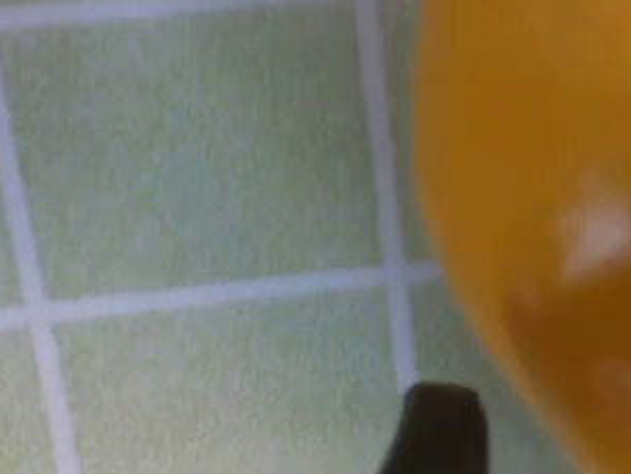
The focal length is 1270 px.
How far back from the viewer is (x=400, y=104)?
16.4 centimetres

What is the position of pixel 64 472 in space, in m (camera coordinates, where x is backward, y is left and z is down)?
(-0.179, 0.035, 0.033)

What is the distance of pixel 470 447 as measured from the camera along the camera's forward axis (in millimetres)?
97

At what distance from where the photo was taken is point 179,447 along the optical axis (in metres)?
0.179

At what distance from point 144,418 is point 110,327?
1.4cm

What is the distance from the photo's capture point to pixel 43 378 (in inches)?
6.88

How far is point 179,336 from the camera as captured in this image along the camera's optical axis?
0.173m

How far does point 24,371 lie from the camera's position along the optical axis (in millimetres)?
174

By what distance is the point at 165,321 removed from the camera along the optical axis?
0.173 metres

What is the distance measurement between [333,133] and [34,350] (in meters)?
0.050

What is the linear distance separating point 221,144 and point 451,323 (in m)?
0.040

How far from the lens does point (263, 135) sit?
16.5 cm

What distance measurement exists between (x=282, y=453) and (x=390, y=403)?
17 millimetres

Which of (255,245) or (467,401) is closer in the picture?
(467,401)

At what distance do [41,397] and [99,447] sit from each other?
0.011 m

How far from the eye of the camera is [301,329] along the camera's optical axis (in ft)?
0.571

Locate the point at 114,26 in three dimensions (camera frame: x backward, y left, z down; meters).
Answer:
(-0.160, 0.025, -0.026)

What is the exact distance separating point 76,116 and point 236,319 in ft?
0.112

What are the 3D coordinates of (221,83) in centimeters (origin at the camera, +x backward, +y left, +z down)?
(-16.3, 1.2, -2.0)

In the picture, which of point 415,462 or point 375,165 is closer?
point 415,462
